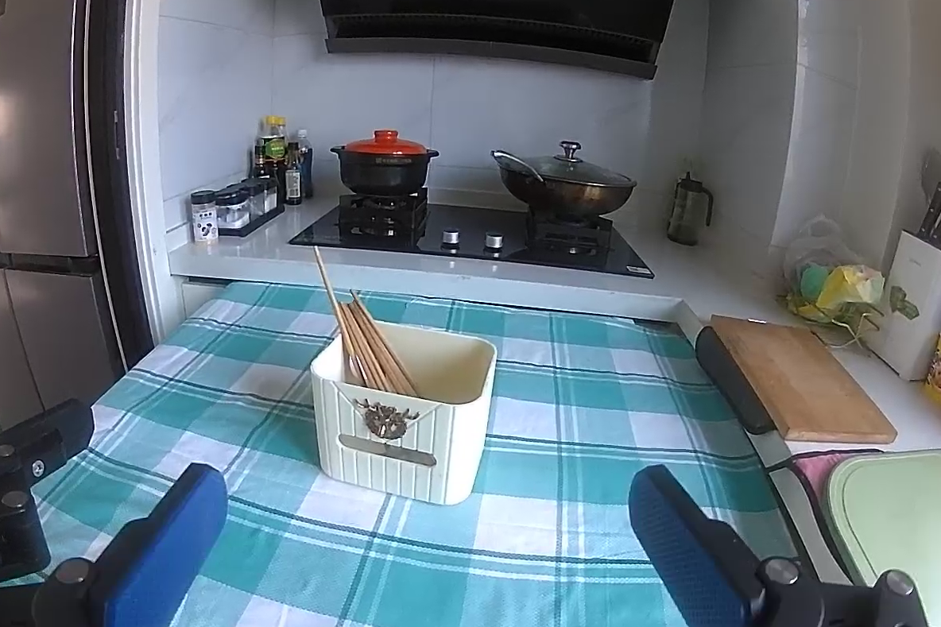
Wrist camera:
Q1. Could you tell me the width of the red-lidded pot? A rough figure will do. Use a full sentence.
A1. The breadth of the red-lidded pot is about 20 cm.

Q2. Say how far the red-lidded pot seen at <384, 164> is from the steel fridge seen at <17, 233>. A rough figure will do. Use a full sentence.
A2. The straight-line distance between the red-lidded pot seen at <384, 164> and the steel fridge seen at <17, 233> is 95 cm.

